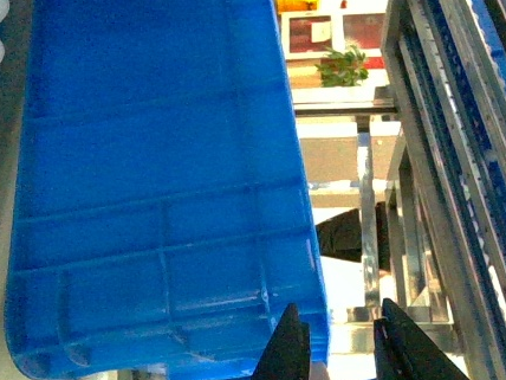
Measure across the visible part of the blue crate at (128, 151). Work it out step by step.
Real span ≈ 15.0 cm
Endpoints: (20, 152), (299, 150)
Span in pixels = sqrt((299 - 20)^2 + (152 - 150)^2) = 279 px
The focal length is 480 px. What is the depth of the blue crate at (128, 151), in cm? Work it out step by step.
Distance from the camera = focal length * real span / span in pixels = 480 * 15.0 / 279 = 25.8 cm
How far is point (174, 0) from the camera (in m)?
0.302
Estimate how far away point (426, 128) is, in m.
1.005
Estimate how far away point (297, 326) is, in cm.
10.0
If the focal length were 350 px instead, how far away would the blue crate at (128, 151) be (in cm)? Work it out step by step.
Distance from the camera = focal length * real span / span in pixels = 350 * 15.0 / 279 = 18.8 cm
